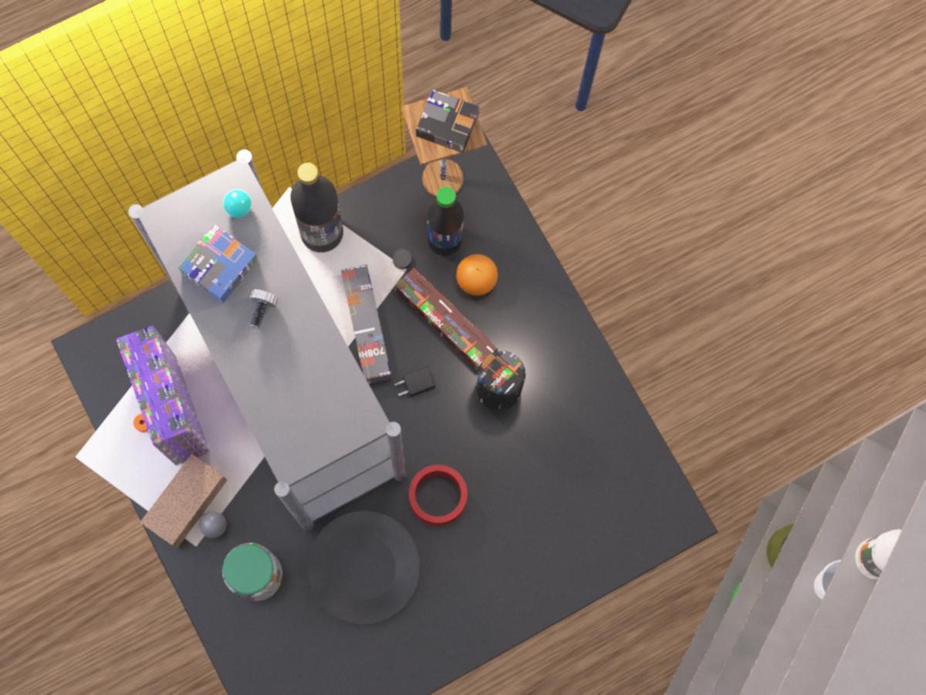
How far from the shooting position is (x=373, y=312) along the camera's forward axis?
98.24 inches

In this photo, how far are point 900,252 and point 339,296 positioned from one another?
1.622 metres

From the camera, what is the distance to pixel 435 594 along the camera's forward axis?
242.9cm

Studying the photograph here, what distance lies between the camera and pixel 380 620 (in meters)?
2.396

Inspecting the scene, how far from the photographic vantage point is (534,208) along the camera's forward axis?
11.641 feet

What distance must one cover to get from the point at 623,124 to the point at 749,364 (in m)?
0.664

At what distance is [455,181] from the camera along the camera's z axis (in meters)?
2.587

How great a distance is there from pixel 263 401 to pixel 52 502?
4.899 feet

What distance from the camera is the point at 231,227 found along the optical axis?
210.8cm

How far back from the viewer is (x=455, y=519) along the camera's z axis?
2.447 metres

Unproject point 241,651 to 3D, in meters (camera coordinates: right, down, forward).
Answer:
(-0.362, 0.496, 2.401)

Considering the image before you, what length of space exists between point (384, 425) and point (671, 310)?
158.4 cm

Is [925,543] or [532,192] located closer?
[925,543]

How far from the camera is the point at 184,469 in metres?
2.414

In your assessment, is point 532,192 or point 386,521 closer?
point 386,521

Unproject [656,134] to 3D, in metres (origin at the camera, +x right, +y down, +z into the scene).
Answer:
(0.473, -0.520, 3.598)

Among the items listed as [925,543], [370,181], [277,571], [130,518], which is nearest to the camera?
[925,543]

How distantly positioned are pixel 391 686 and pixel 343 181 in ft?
4.872

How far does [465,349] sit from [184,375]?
1.581ft

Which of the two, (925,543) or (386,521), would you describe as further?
(386,521)

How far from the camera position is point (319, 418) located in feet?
6.715

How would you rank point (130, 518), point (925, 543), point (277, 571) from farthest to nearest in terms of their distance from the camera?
1. point (130, 518)
2. point (277, 571)
3. point (925, 543)

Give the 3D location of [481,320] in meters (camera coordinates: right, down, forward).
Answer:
(0.031, -0.046, 2.538)
